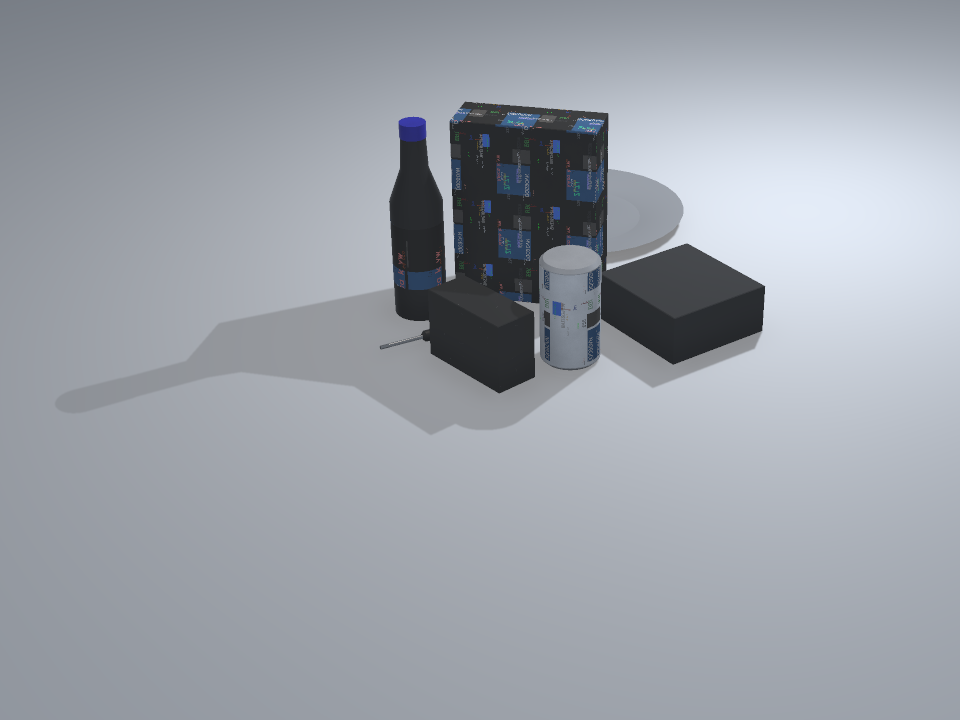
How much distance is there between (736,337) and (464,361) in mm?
306

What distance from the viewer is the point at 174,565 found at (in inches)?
60.59

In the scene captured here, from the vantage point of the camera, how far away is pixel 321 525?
158.7 centimetres

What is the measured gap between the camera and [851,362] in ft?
5.982

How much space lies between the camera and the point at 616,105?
8.174 ft

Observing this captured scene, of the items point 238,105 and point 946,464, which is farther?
point 238,105

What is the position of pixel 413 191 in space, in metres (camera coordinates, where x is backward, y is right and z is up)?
(-1.858, -0.073, 0.185)

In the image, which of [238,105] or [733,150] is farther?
[238,105]

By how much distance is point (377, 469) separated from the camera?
166.7 cm

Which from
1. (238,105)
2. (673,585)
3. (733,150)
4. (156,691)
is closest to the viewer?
(156,691)

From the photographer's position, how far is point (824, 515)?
157.9 cm

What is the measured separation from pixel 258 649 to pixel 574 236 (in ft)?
2.214

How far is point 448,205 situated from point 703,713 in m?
1.005

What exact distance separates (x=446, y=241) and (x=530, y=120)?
0.284 m

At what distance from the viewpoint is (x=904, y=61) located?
2619 mm

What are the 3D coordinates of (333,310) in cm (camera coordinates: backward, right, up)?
(-195.8, -17.0, 5.7)

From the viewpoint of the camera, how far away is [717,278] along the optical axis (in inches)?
73.91

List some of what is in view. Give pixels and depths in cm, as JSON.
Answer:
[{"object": "box", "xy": [525, 191], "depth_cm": 189.2}, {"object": "can", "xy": [570, 307], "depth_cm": 178.2}]
